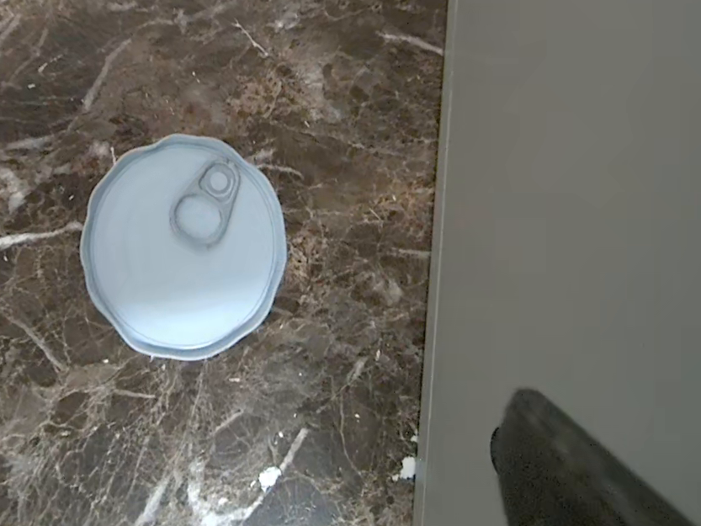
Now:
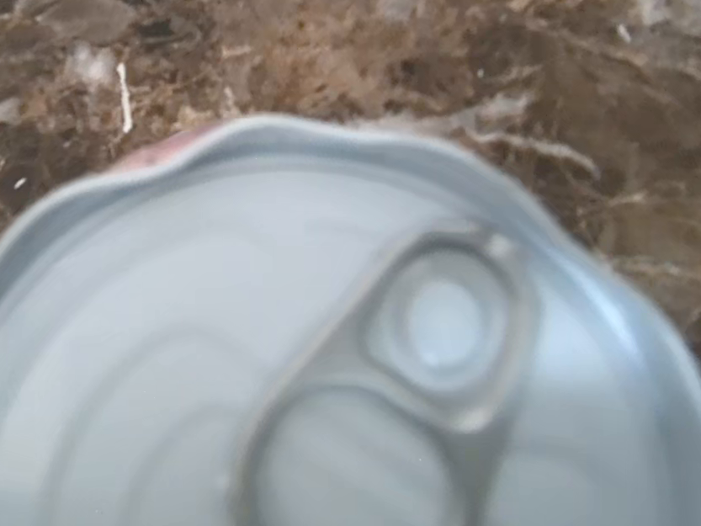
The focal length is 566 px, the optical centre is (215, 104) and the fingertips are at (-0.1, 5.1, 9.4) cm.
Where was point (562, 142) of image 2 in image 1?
[288, 166]
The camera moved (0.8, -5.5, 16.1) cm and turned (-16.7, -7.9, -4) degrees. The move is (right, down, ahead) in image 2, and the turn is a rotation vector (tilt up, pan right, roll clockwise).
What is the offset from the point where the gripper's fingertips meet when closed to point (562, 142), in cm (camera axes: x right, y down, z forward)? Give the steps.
In image 1: (288, 166)
Lens distortion: small
Without the rotation = (288, 166) rotated by (16.7, 7.9, 4) degrees = (372, 7)
Parallax in x = 372 - 562 = -190 px
Pixels from centre = 372 - 215 = 157 px
Depth = (focal length * move right - pixels from centre * move ahead) / parallax = (566 * 0.8 - 157 * 16.1) / (-190) = (452.8 - 2527.7) / (-190) = -2074.9 / (-190) = 10.9 cm
Right of the camera = (x - centre x) * depth / focal length = (562 - 215) * 10.9 / 566 = 6.7 cm
Down from the camera = (y - centre y) * depth / focal length = (142 - 104) * 10.9 / 566 = 0.7 cm
Offset = (right, down, depth) - fingertips = (6.7, 0.7, 10.9) - (-0.1, 5.1, 9.4) = (6.8, -4.4, 1.5) cm
Would the fingertips close on that exact spot? no
